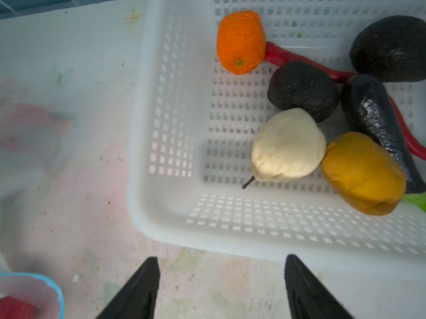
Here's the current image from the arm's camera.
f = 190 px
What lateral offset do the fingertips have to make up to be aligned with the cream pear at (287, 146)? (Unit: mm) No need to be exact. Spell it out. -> right sixty-nine millimetres
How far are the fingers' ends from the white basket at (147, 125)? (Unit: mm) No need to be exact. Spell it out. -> one hundred twenty-seven millimetres
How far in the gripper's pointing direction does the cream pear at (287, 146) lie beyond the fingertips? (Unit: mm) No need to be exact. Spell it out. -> one hundred eleven millimetres
